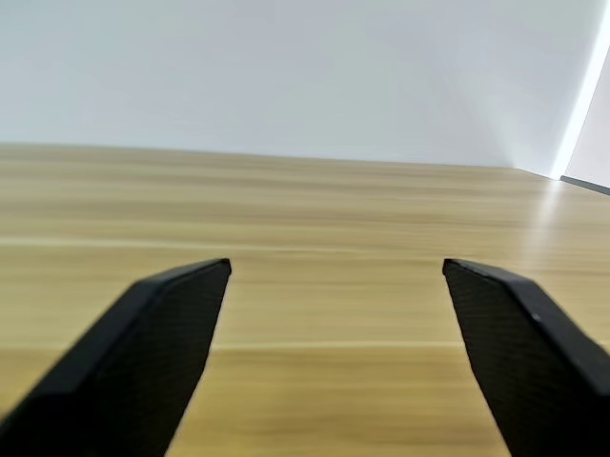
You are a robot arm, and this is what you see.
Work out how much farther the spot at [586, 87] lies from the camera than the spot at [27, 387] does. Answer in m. 0.442 metres
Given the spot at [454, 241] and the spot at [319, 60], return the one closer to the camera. the spot at [454, 241]
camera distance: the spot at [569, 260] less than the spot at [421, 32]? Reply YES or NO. YES
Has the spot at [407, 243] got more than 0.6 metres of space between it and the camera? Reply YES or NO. NO
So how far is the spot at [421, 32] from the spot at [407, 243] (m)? 0.443 metres
